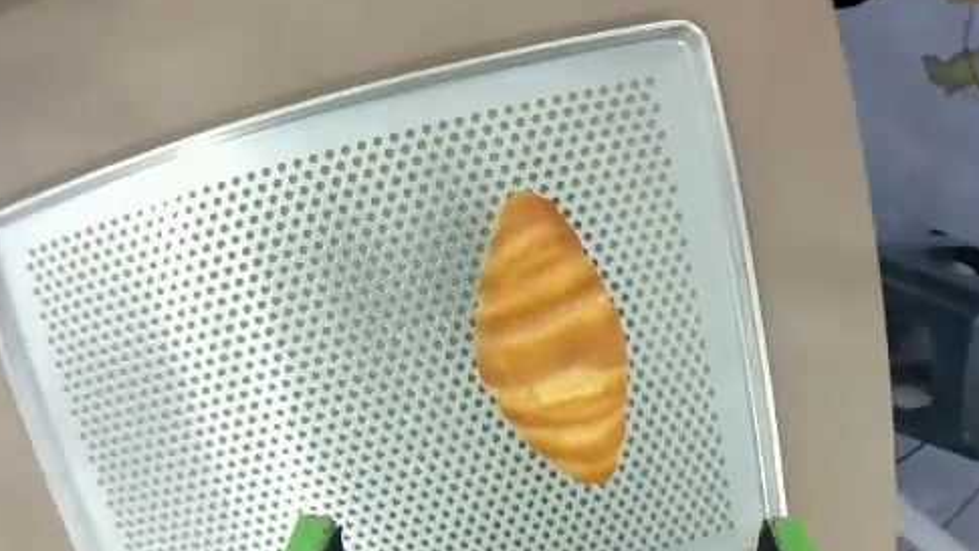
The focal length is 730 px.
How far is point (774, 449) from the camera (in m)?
0.389
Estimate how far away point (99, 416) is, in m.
0.346
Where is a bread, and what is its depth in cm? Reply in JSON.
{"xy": [552, 340], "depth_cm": 32.3}
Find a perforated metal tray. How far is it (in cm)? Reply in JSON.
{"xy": [233, 311], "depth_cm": 34.8}
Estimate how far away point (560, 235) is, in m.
0.333
